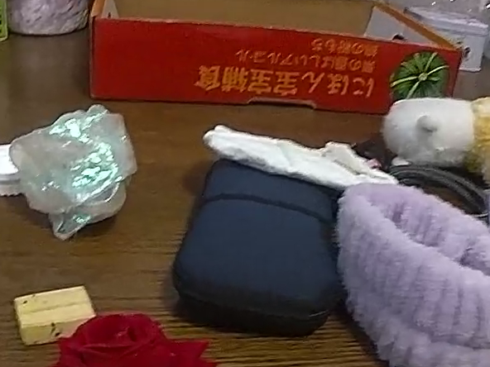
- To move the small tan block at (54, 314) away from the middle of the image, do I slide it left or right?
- Left.
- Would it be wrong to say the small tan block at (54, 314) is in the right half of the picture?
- Yes.
